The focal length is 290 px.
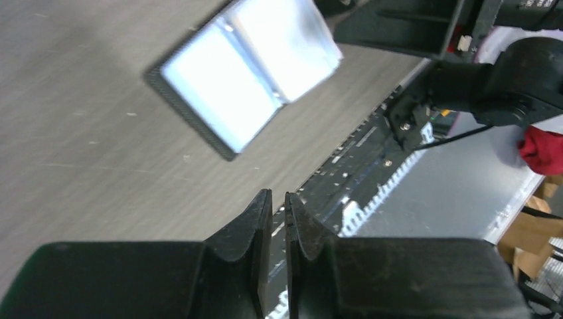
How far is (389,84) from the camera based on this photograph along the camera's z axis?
36.8cm

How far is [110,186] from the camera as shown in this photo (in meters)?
0.228

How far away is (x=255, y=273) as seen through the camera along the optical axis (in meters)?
0.075

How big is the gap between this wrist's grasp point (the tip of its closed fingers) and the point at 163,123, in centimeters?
13.8

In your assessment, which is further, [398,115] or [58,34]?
[398,115]

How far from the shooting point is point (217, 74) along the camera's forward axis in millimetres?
239

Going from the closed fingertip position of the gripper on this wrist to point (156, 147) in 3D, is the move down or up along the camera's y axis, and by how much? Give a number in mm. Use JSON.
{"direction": "up", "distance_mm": 29}

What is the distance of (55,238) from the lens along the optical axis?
21.7 cm

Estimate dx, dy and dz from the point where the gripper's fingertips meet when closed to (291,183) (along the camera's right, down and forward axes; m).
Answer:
(0.014, 0.007, 0.176)

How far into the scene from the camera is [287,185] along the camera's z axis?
32.4 cm

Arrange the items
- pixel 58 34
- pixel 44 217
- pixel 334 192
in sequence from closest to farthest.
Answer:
pixel 58 34, pixel 44 217, pixel 334 192

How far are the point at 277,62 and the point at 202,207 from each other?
15.4 cm

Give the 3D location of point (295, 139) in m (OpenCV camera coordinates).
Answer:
(0.015, -0.023, 0.312)

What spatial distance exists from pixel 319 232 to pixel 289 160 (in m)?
0.228

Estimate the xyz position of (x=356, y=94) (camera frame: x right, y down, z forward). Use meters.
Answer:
(0.089, -0.080, 0.341)

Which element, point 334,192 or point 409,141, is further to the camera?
point 409,141

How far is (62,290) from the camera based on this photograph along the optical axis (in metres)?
0.031

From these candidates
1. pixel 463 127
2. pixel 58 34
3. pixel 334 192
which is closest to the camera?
pixel 58 34

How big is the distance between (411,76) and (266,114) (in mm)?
231

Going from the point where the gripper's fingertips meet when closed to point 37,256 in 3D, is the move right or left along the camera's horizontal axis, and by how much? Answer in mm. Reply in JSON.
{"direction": "left", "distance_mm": 27}

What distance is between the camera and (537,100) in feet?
0.929

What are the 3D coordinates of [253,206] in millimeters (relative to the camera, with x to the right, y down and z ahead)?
(-11, 18, 117)

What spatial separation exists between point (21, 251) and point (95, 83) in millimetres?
135

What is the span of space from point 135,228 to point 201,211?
0.058m

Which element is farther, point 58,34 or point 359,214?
point 359,214

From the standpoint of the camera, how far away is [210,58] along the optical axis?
0.232m

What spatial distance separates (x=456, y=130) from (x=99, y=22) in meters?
0.505
